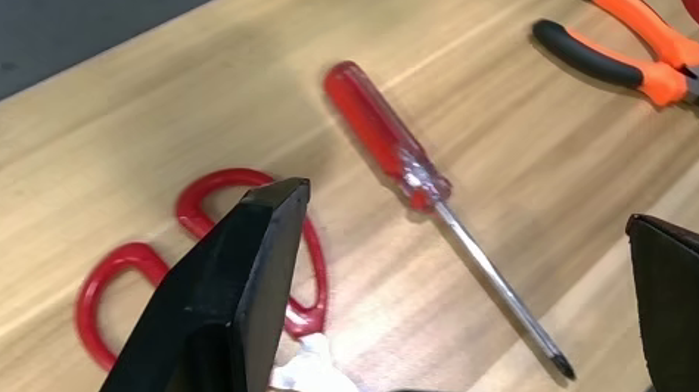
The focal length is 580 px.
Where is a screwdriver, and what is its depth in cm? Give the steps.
Pixel: (403, 159)
Edge pixels: (331, 68), (574, 378)
Size in pixels = sqrt((574 - 331)^2 + (378 - 68)^2) = 394 px
Actual size: about 18.3 cm
Distance = focal length * actual size / size in pixels = 580 * 18.3 / 394 = 26.9 cm
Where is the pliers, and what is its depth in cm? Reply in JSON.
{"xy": [671, 78], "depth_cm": 31.6}
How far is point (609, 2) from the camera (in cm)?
34.3
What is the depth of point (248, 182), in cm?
26.7
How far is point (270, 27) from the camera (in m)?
0.327
